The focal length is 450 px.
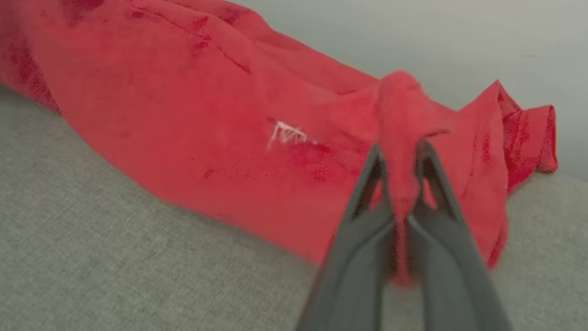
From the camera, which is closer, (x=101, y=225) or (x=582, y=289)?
(x=582, y=289)

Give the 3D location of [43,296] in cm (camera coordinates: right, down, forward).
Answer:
(-10.2, 5.4, 21.3)

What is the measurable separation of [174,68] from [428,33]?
0.23m

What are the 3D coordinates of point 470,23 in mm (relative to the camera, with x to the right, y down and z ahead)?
(142, -117, 335)

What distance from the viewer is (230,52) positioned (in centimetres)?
20.1

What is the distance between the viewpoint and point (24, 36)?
0.864ft

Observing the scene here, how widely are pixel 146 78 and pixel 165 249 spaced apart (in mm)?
80

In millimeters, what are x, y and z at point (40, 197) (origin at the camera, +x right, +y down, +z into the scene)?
(-120, 15, 245)

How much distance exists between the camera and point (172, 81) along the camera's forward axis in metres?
0.22

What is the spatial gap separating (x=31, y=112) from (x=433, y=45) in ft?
0.95

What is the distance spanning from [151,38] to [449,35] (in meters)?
0.24

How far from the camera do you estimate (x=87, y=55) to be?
0.24 meters

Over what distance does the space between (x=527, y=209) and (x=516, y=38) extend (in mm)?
164

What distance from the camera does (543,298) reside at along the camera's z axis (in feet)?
0.64

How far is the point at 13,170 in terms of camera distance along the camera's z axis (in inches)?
10.17

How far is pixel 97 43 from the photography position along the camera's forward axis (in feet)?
0.78

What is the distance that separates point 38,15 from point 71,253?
0.408 ft

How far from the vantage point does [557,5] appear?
0.930ft

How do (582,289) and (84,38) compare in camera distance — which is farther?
(84,38)

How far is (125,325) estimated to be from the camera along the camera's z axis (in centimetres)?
20.2

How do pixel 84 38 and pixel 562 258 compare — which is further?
pixel 84 38
